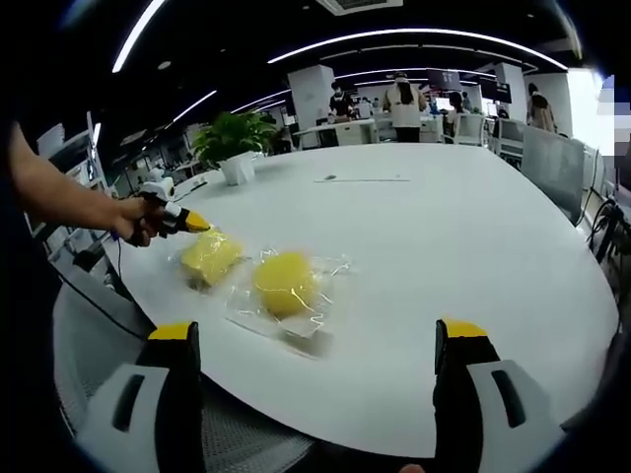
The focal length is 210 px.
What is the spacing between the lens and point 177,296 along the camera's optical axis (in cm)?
30.1

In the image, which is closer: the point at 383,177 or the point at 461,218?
the point at 461,218

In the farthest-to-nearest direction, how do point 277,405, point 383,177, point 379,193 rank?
1. point 383,177
2. point 379,193
3. point 277,405

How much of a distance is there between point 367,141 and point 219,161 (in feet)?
9.550

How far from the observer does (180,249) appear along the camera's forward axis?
1.476ft

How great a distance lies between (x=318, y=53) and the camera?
3778mm

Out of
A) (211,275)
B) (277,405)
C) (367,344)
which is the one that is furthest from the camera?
(211,275)

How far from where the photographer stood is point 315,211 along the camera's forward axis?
0.462 meters

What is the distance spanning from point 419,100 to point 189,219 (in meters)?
2.765

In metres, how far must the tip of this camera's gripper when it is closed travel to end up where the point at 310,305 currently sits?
0.116

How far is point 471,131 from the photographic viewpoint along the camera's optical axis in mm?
1786

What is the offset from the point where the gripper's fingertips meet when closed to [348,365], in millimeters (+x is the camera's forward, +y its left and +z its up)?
(43, -19, -74)

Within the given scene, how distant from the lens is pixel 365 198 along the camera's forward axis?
0.468m

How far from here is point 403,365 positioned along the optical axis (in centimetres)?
15.5

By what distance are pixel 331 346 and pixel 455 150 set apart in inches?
37.36

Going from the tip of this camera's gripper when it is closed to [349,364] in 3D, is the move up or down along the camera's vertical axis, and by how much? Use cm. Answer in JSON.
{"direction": "down", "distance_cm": 7.3}

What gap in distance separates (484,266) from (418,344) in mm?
157

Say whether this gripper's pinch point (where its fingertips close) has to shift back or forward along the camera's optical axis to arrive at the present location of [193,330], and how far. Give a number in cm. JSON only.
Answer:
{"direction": "back", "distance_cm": 4.0}

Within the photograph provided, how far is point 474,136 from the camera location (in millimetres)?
1805

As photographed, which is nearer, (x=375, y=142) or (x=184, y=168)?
(x=375, y=142)

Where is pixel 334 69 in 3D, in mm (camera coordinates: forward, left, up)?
(4928, -544, 5015)

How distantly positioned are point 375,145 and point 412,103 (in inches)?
68.30

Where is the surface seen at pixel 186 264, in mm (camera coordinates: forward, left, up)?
(309, 227, -56)

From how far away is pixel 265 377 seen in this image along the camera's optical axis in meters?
0.170

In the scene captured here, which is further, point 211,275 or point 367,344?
point 211,275

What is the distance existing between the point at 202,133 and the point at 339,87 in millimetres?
4105

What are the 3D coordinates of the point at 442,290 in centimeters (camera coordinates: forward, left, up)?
(21.5, -15.3, -7.1)
